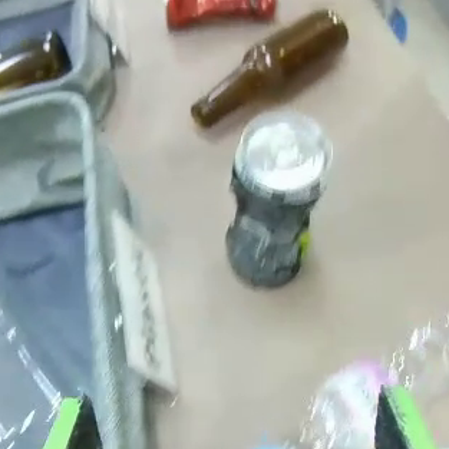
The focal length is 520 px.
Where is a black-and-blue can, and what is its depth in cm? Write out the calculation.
Pixel: (277, 201)
Endpoints: (231, 187), (311, 210)
Span in the image = sqrt((311 - 231)^2 + (210 - 187)^2) = 83 px
Real span ≈ 4.9 cm
Distance from the camera = focal length * real span / span in the image = 520 * 4.9 / 83 = 30.7 cm
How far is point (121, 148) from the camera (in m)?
0.465
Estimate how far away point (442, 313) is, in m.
0.379
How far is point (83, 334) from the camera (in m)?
0.368
